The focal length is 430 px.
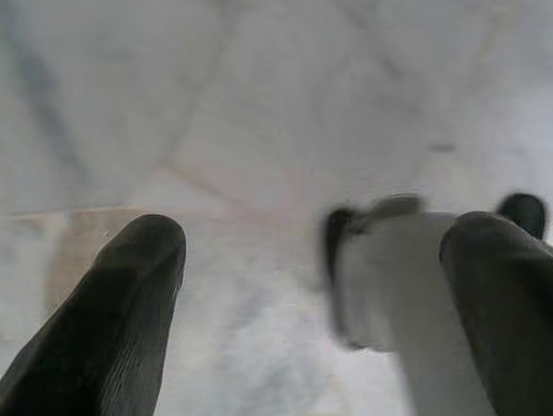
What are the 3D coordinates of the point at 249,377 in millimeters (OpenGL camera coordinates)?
(-40, -255, -642)

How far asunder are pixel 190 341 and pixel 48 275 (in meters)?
0.235

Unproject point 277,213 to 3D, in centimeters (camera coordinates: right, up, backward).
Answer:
(0.2, -0.8, -61.5)

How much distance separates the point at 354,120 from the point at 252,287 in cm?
27.6

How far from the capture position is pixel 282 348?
0.634m

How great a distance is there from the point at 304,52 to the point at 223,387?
49.9 centimetres

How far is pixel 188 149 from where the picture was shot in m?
0.612

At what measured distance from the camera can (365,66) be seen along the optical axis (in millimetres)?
585

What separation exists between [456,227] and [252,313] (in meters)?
0.557

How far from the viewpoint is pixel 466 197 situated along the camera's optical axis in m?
0.596

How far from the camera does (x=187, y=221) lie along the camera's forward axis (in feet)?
2.047

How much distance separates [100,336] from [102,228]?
0.613 meters

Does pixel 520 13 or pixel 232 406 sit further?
pixel 232 406

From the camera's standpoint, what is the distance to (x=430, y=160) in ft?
1.946

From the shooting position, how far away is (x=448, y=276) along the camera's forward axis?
0.331 feet

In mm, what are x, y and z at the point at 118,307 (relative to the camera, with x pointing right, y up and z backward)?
(-24, -15, -66)

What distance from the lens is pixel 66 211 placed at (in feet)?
2.078

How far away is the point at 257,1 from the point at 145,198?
310 mm

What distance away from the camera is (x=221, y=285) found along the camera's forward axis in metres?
0.630
